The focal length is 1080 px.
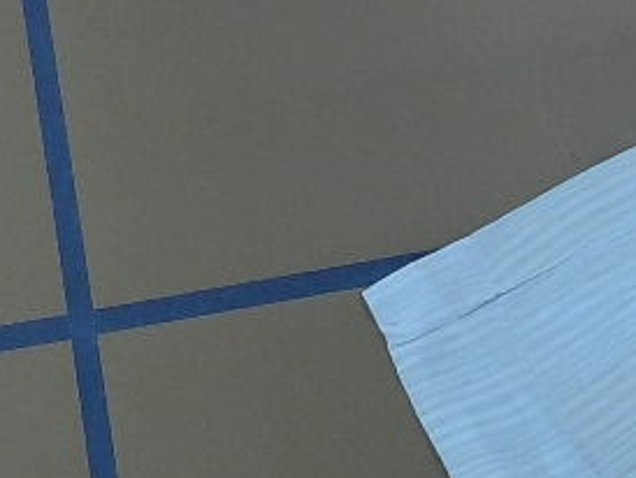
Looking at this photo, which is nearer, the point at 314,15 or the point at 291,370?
the point at 291,370

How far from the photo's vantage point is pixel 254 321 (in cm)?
41.9

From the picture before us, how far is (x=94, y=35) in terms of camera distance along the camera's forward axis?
0.442 m

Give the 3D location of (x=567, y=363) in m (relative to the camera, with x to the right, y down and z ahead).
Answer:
(0.096, 0.048, 0.422)

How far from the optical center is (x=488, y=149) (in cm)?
44.2

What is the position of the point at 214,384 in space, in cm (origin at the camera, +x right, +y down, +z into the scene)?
(-4.0, 5.6, 41.3)

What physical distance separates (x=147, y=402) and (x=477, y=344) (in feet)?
0.422

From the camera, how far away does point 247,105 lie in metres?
0.439

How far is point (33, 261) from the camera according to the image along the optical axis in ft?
1.375

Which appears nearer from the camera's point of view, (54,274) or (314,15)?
(54,274)

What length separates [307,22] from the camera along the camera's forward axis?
449 millimetres

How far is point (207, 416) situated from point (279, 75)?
0.464ft

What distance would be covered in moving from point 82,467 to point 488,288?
171 mm

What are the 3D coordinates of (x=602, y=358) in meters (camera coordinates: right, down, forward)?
(0.110, 0.046, 0.424)

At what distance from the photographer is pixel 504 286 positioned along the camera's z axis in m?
0.428

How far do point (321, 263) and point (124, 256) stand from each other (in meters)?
0.078

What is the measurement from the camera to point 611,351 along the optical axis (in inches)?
16.72

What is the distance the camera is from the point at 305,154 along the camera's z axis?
43.6 cm

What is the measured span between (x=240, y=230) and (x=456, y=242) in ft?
0.281

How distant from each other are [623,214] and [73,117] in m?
0.225
